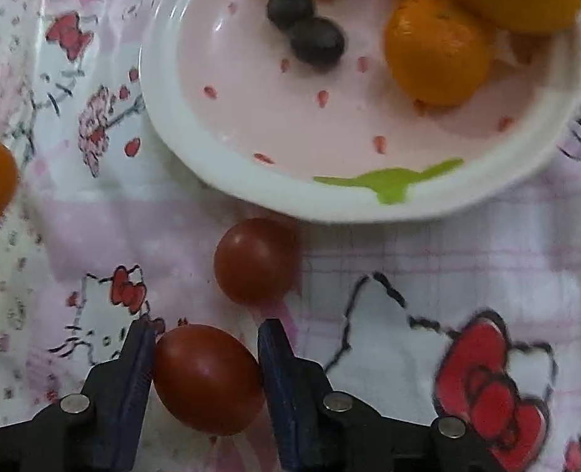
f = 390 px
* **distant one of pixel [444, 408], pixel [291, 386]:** pixel [444, 408]
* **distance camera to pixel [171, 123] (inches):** 5.7
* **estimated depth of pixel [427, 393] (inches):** 4.6
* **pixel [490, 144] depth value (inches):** 4.5
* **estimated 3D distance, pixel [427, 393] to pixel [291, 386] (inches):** 2.3
